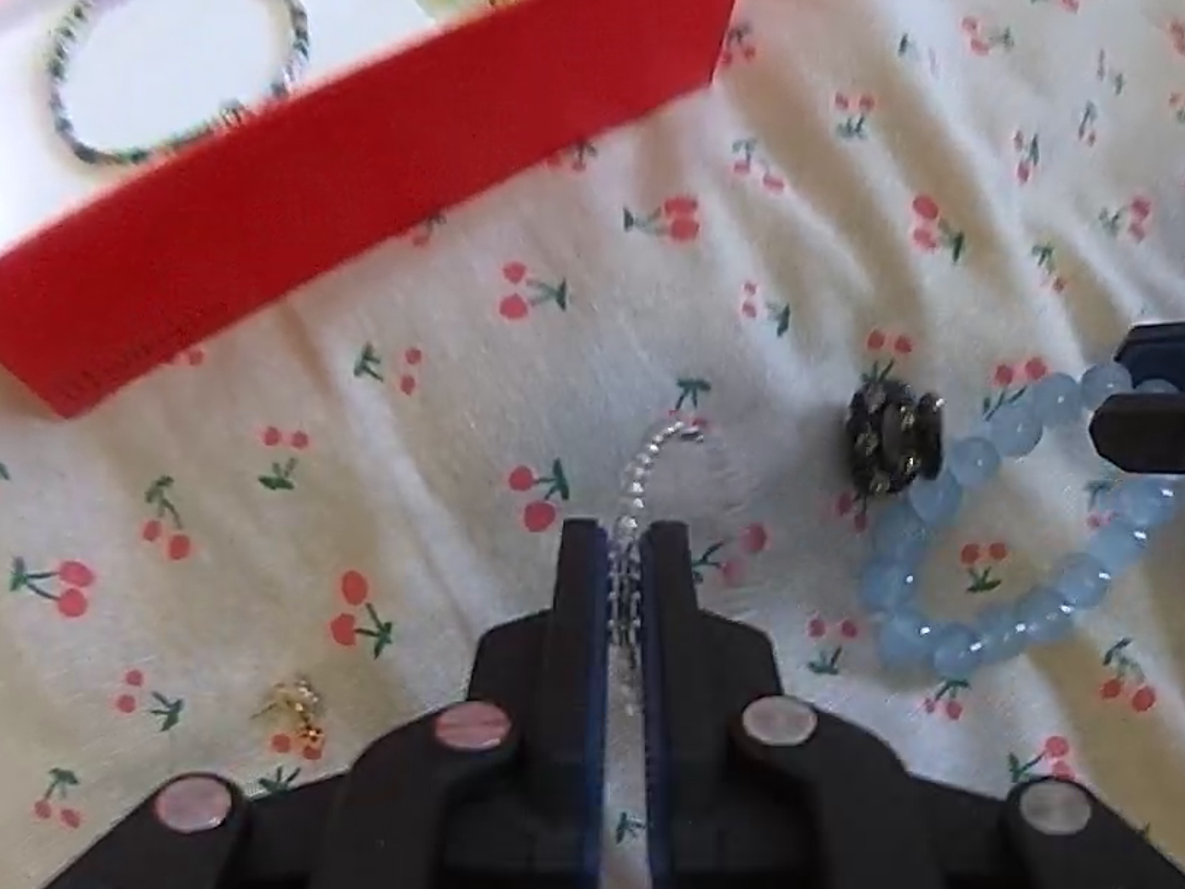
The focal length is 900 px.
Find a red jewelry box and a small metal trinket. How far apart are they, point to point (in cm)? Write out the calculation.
Red jewelry box: at (150, 266), depth ≈ 14.7 cm
Small metal trinket: at (894, 429), depth ≈ 17.8 cm
Gap in the image plane ≈ 14.6 cm
Depth gap = 17.8 − 14.7 = 3.1 cm
Total distance = √(gap in the image plane² + depth gap²) = √(14.6² + 3.1²) = 14.9 cm
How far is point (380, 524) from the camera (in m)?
0.165
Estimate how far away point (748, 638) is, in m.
0.094
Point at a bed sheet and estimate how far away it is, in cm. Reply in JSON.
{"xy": [1105, 10], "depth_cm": 24.7}
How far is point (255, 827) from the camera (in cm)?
6.6
